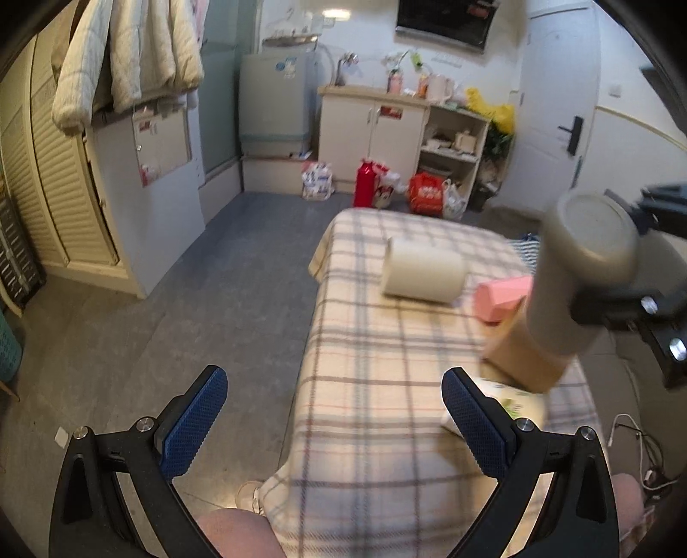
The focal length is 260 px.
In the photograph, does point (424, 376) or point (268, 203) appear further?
point (268, 203)

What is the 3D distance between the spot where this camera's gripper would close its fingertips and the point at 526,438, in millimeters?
96

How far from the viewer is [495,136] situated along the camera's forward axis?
146.3 cm

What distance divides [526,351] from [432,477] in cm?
15.3

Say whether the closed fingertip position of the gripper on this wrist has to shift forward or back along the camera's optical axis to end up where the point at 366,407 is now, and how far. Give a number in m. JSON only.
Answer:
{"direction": "forward", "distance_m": 0.097}

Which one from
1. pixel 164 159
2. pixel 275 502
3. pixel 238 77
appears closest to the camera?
pixel 275 502

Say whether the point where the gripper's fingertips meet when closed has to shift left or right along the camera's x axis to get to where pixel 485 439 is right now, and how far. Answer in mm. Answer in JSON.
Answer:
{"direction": "right", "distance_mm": 50}

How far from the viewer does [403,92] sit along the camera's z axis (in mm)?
1437

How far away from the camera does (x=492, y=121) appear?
1.389 m

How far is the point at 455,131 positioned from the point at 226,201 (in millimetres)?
1810

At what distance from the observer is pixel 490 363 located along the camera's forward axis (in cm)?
26.8

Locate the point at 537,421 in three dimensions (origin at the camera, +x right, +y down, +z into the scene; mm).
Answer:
(164, 103, 147)

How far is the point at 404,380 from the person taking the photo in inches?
9.91

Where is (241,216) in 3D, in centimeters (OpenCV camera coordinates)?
(-57.5, -48.5, 154.5)

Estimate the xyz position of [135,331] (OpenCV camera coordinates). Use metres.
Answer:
(-0.800, 0.150, 0.843)

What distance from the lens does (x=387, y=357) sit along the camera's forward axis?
0.889 feet

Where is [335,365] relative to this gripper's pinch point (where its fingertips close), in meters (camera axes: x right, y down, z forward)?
(0.002, 0.037, 0.130)

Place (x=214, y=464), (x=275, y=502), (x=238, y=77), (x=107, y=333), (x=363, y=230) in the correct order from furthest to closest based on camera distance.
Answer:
(x=238, y=77)
(x=107, y=333)
(x=214, y=464)
(x=363, y=230)
(x=275, y=502)

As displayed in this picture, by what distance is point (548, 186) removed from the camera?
3.768 ft

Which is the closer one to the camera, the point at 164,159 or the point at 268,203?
the point at 164,159

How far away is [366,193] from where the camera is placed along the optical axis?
156.4 cm

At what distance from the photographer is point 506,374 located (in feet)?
0.839

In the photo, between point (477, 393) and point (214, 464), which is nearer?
point (477, 393)

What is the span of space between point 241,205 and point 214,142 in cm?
49.1

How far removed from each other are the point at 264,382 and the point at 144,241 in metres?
0.797

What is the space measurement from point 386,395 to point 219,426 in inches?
24.65

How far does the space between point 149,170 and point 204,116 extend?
22.97 inches
